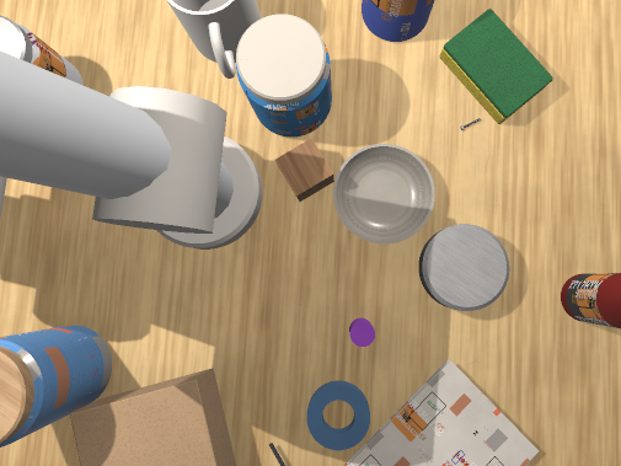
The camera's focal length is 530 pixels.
measured distance the point at 153,435 to the jar at 14,386 = 0.13 metres
line length the point at 20,357 to the point at 571,299 = 0.49 metres
viewer distance to the jar at 14,386 = 0.41 metres
dist the point at 577,437 to the point at 207,242 = 0.41 metres
measured depth of the point at 577,437 = 0.53 metres
